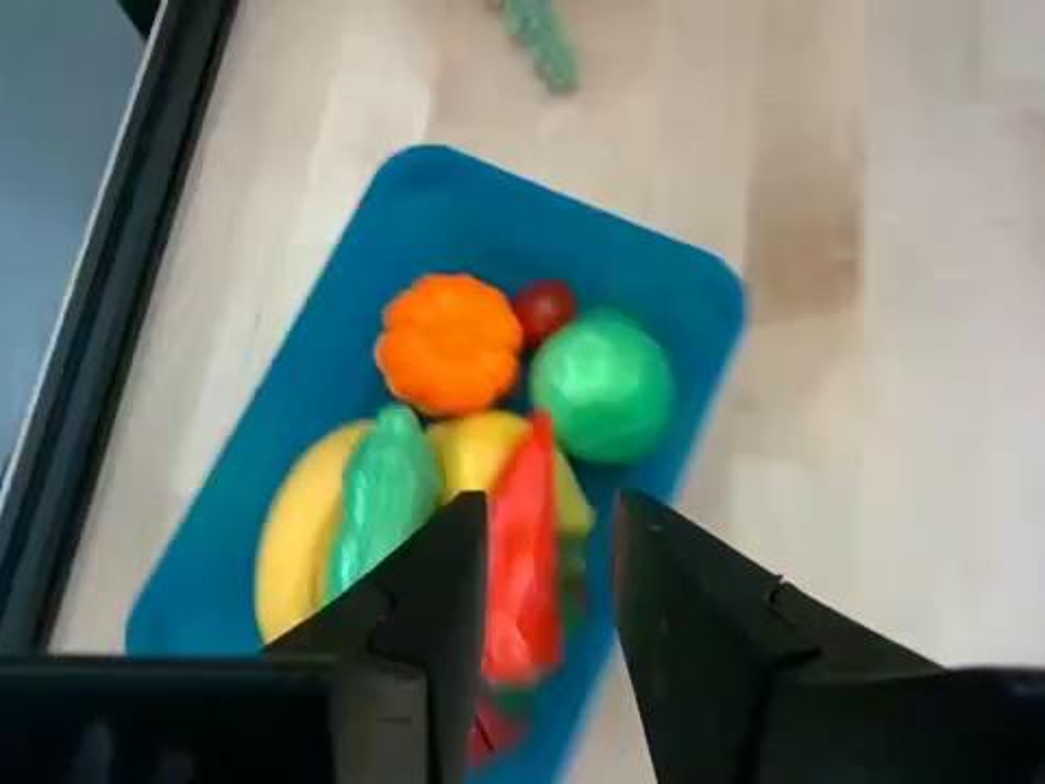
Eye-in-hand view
After releasing the green ball, which way in the camera image should the wrist move to get to the orange pumpkin, right or left?
Answer:
left
For someone opposite the camera, to bring the orange pumpkin closer to the green ball, should I say move it to your left or right?
Answer:
left
